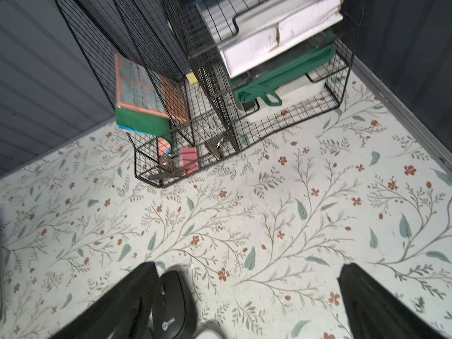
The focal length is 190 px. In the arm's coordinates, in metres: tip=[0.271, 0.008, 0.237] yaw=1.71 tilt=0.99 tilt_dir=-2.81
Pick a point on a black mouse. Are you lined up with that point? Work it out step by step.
Black mouse: pixel (175, 318)
Spot straight below the gripper: (293, 275)
Offset right in the picture ≈ -0.175 m
Offset up in the picture ≈ -0.054 m
Picture right, in the arm's axes = (cos(yaw), sin(yaw)) = (cos(1.71), sin(1.71)) = (-0.139, 0.990)
Picture up, in the arm's axes = (-sin(yaw), cos(yaw)) = (-0.990, -0.139)
Move = offset right × picture right + offset up × picture up = -0.175 × (-0.139, 0.990) + (-0.054) × (-0.990, -0.139) = (0.078, -0.166) m
New position = tip + move = (0.271, 0.008) + (0.078, -0.166) = (0.349, -0.158) m
Length of the move = √(0.078² + (-0.166)²) = 0.183 m
Lined up (within 0.02 m)? 0.183 ≥ 0.02, so no
